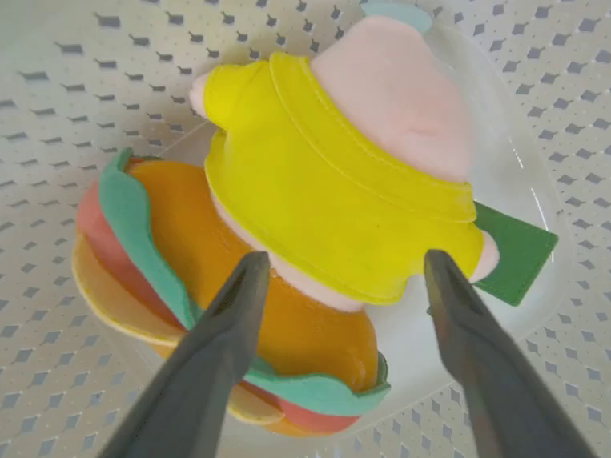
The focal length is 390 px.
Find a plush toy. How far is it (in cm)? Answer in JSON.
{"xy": [331, 187], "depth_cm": 13.7}
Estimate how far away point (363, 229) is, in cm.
14.0
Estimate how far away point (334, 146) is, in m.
0.137
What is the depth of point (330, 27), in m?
0.162
